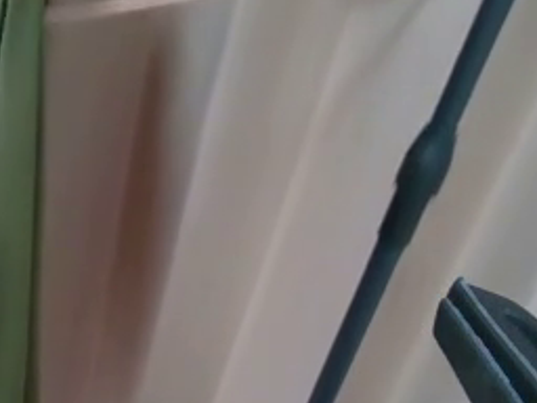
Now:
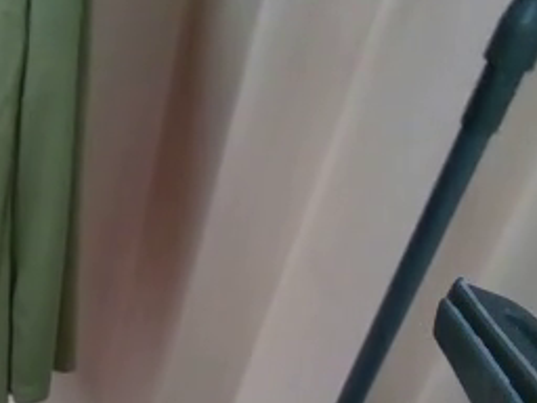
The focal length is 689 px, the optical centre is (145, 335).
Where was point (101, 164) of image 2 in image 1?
[68, 236]
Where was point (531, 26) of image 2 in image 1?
[431, 163]
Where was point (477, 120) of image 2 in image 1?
[391, 236]
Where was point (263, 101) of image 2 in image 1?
[215, 184]
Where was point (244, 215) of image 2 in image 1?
[201, 282]
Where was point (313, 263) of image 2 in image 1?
[265, 326]
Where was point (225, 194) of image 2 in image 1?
[183, 264]
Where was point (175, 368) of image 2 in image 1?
out of view
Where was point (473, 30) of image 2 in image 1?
[402, 128]
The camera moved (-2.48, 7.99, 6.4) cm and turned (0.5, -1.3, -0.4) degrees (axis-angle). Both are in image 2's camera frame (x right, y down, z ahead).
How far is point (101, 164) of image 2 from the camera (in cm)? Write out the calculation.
In image 1: (68, 236)
Lens distortion: small
Without the rotation = (68, 236) rotated by (-0.5, 1.3, 0.4) degrees = (85, 242)
Parallax in y = 242 - 164 = 78 px
Pixels from centre = 242 - 335 = -93 px
Depth = (focal length · move down - pixels from centre · move ahead) / parallax = (689 · 7.99 - (-93) · 6.4) / 78 = (5505.11 - (-595.2)) / 78 = 6100.31 / 78 = 78.2 cm
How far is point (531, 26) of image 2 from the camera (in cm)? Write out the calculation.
In image 1: (431, 163)
Lens distortion: too large to triangulate
Depth ≈ 45.8 cm
